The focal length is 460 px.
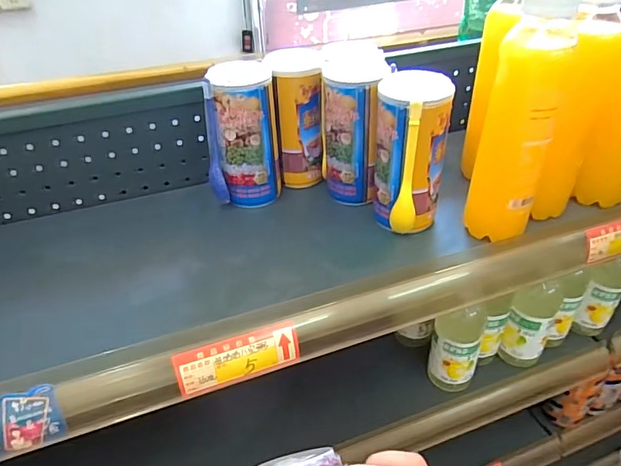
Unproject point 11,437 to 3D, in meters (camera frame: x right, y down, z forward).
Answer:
(-0.204, 0.140, 0.315)

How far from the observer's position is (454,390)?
0.61 metres

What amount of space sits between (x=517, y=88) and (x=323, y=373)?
0.45 m

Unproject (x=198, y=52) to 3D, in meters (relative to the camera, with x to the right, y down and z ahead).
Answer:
(-0.447, -0.721, 1.843)

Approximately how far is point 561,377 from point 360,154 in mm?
505

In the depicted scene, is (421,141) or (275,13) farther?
(275,13)

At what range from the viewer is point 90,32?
1.71 metres

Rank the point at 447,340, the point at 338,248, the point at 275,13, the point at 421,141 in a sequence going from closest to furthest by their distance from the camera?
the point at 421,141 < the point at 338,248 < the point at 447,340 < the point at 275,13

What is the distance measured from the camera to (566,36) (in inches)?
13.70

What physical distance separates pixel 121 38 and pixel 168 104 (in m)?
1.49

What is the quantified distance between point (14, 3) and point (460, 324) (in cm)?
175.7

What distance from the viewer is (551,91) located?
375mm

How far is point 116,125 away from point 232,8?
57.86 inches

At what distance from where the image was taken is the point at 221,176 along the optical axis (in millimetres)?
497

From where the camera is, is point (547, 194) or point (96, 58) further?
point (96, 58)

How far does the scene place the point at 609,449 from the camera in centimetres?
102.9

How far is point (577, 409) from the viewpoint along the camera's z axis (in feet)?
2.58

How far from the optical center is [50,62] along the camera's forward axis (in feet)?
5.55

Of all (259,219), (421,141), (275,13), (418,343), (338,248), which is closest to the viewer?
(421,141)

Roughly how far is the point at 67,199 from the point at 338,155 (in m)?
0.32

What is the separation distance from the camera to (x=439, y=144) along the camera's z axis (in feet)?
1.37

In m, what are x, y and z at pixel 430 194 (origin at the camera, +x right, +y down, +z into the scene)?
(0.116, -0.037, 0.447)

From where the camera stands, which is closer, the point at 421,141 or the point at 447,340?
the point at 421,141
